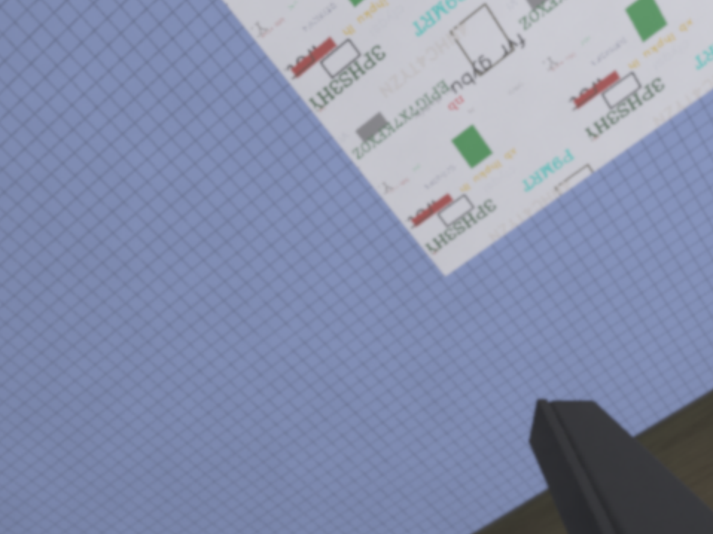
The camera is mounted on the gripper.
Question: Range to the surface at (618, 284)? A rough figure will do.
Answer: Around 40 cm.

